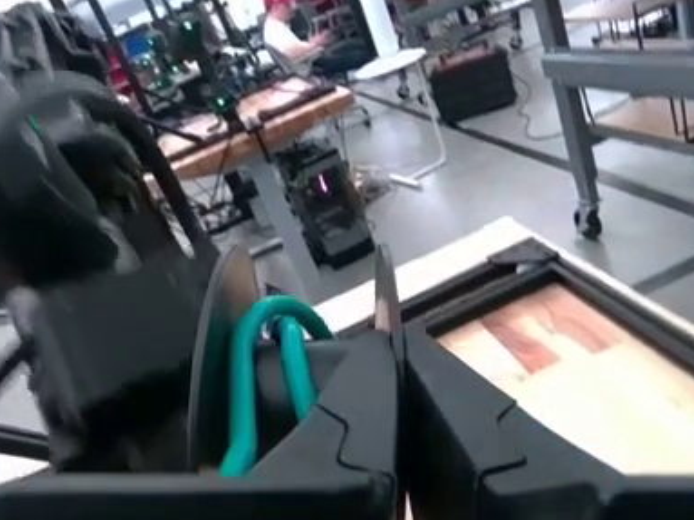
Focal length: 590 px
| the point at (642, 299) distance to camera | 0.6 meters |
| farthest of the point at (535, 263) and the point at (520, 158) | The point at (520, 158) |
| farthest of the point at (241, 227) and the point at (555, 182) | The point at (241, 227) |
